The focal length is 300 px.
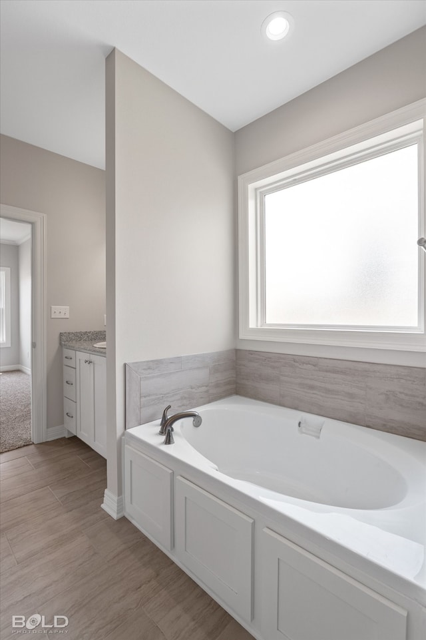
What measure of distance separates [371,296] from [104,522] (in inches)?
81.3

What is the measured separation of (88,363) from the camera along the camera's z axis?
230cm

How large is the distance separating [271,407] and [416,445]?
863 mm

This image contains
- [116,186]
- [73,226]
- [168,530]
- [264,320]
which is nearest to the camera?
[168,530]

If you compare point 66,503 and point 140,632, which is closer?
point 140,632

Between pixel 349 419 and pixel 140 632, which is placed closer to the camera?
pixel 140 632

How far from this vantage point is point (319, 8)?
147 cm

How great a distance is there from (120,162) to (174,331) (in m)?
1.06

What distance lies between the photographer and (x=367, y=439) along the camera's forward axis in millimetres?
1581

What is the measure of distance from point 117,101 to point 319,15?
1.13 meters

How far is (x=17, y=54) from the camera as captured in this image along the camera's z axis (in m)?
1.74

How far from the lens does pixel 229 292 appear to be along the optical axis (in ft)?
8.09

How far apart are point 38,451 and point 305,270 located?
104 inches

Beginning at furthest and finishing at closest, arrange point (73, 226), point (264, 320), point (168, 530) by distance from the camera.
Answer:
point (73, 226)
point (264, 320)
point (168, 530)

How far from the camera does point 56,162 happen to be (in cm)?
279

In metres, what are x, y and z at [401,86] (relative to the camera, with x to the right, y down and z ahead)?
(1.02, -1.27, 1.62)

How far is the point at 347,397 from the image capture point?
71.8 inches

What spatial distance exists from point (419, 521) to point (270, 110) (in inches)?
100

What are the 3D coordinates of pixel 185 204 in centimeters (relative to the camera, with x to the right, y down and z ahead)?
(-19, -81, 208)

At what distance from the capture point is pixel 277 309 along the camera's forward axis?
237cm

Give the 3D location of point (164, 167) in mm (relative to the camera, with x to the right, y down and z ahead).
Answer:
(-318, -991, 1936)

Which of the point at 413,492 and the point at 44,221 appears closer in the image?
the point at 413,492

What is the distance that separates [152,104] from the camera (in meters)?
1.87
